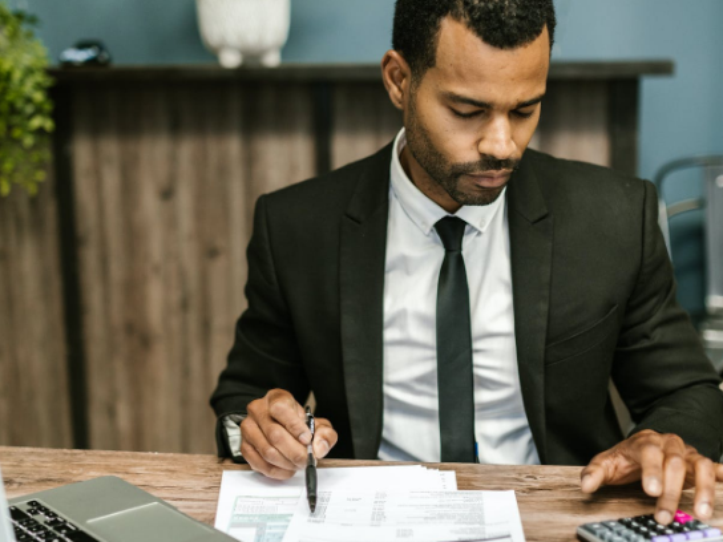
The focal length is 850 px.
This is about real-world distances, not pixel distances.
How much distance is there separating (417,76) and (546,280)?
0.38 meters

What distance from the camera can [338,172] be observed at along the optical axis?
1.52m

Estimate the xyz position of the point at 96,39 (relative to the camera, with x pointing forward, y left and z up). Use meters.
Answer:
(2.93, 0.90, 0.79)

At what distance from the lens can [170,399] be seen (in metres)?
2.71

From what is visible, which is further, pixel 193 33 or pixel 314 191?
pixel 193 33

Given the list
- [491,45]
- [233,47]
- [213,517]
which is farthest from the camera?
[233,47]

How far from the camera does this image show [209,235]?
2.59m

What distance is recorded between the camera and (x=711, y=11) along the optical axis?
2.69 meters

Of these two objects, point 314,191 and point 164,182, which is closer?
point 314,191

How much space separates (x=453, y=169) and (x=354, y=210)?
247mm

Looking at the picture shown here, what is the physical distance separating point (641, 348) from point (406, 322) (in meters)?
0.39

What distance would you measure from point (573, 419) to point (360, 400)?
351 millimetres

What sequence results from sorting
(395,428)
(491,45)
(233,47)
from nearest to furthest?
(491,45) → (395,428) → (233,47)

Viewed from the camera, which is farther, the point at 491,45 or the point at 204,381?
the point at 204,381

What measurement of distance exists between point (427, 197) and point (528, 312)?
25cm

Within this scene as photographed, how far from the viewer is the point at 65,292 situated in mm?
2695

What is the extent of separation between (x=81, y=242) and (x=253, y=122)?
0.66m

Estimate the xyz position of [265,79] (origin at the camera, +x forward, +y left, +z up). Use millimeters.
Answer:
(2423, 273, 546)

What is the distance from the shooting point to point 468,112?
3.94 ft

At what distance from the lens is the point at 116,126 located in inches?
101

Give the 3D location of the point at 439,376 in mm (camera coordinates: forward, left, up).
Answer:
(1322, -122, -165)

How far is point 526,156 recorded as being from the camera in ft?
4.84

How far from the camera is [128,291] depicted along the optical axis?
2667mm
